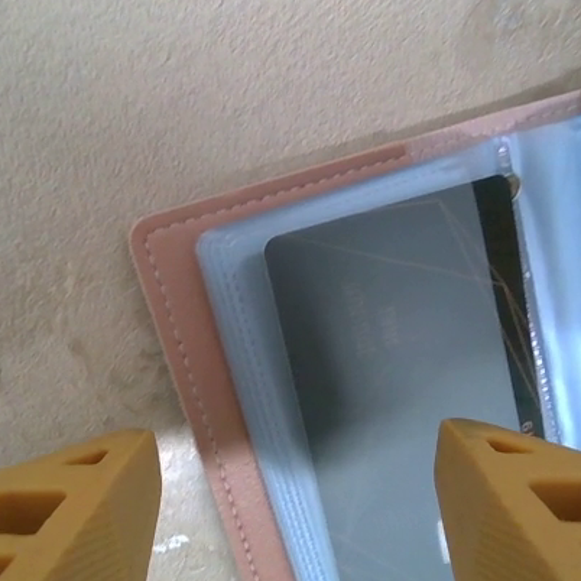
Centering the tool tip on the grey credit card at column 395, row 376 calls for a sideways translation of 2.2 cm to the right.
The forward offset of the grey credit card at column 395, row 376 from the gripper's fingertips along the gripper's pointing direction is 2.8 cm.
